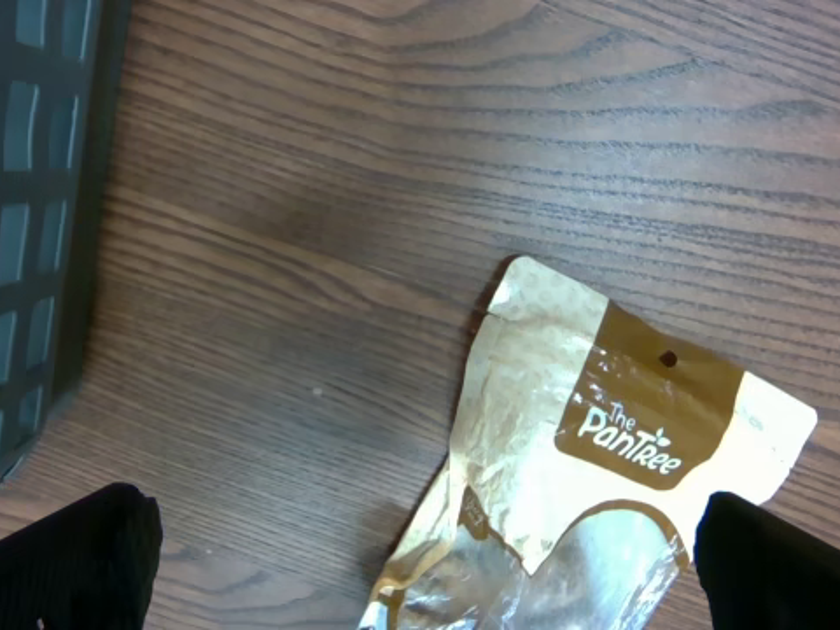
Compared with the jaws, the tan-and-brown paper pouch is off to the right.
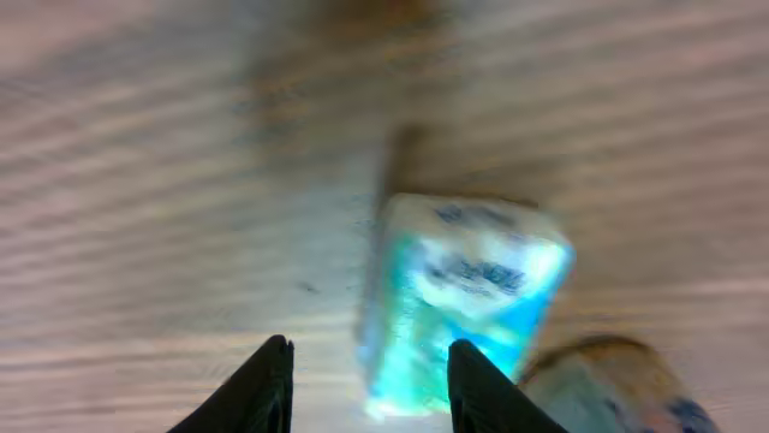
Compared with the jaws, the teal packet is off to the right.
